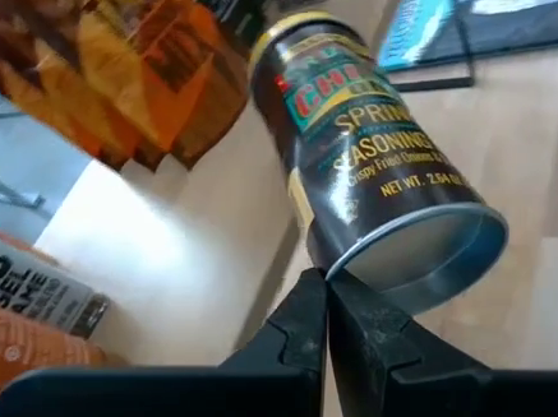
how wide would u say the dark round spice can at x=370, y=174 is
Use centimeters.
Answer:
4.1cm.
For the orange-brown packets at x=123, y=72 and the dark round spice can at x=370, y=174, which is farther from the camera?
Answer:
The orange-brown packets.
Work out how long the dark round spice can at x=370, y=174 is. Use centimeters.
Answer:
10.8cm.
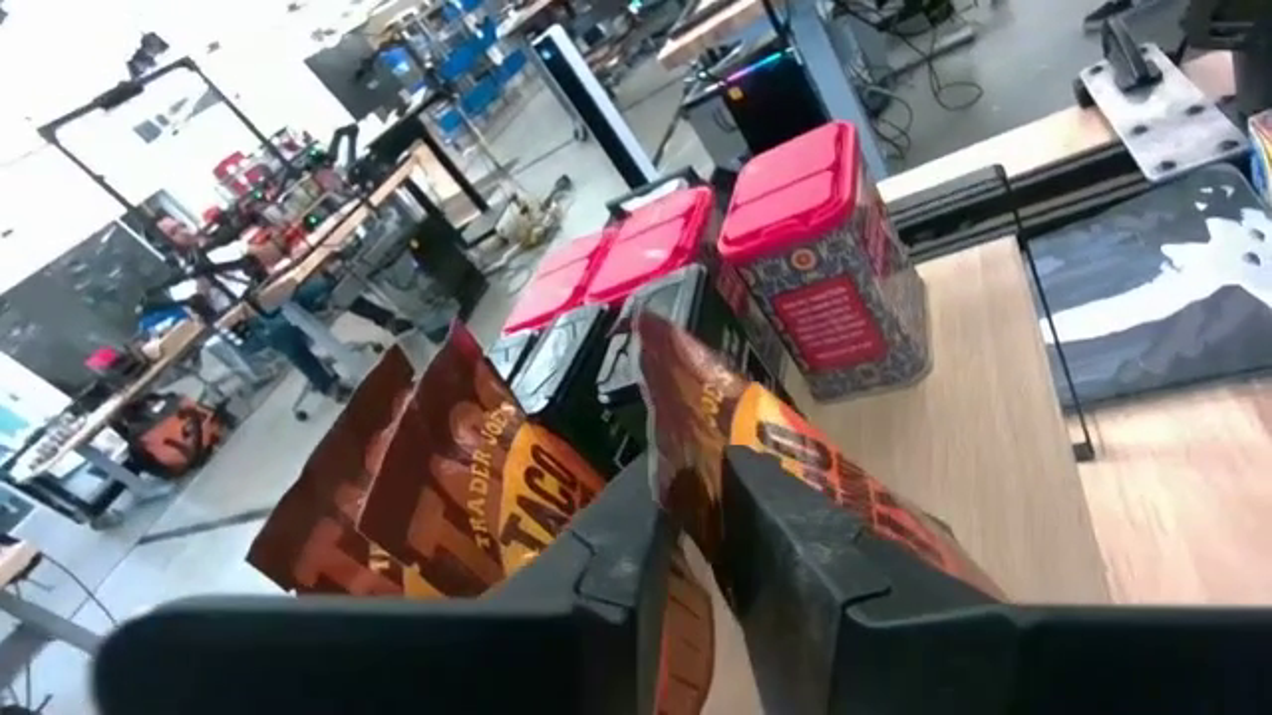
For the orange-brown packet at x=766, y=447 and the red boxes at x=825, y=259, which is farther from the camera?
Answer:
The red boxes.
Work out how long the red boxes at x=825, y=259 is. Use centimeters.
Answer:
9.8cm.
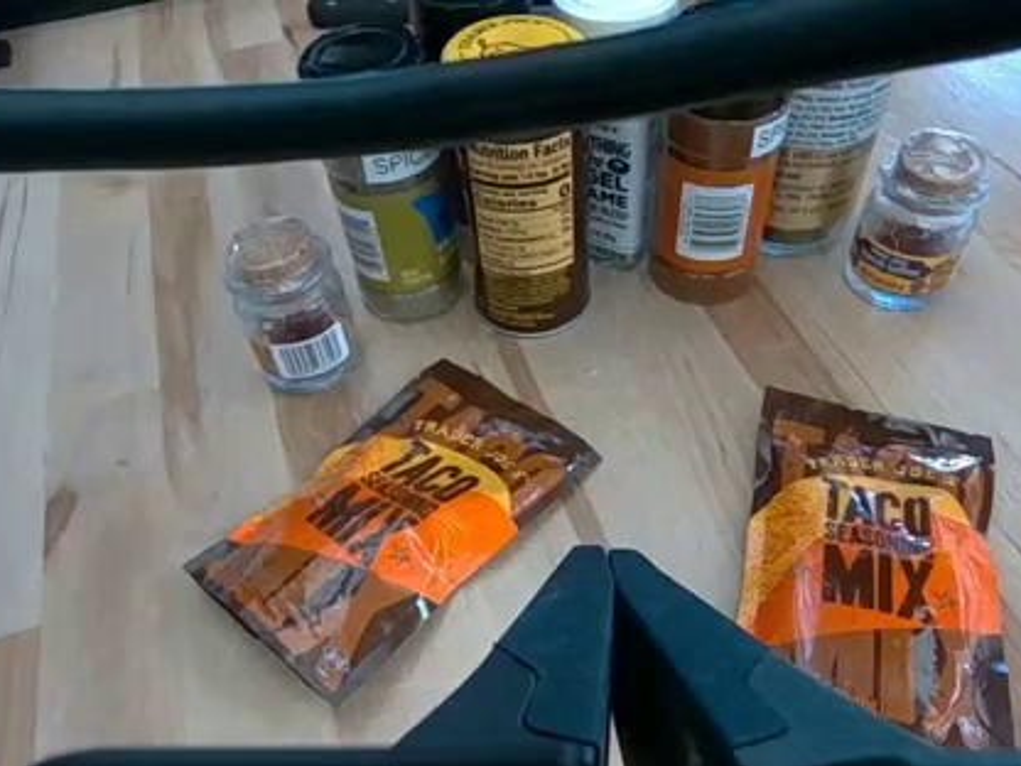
Work out how long the packets at x=389, y=531 is. Use centimeters.
Answer:
12.3cm.
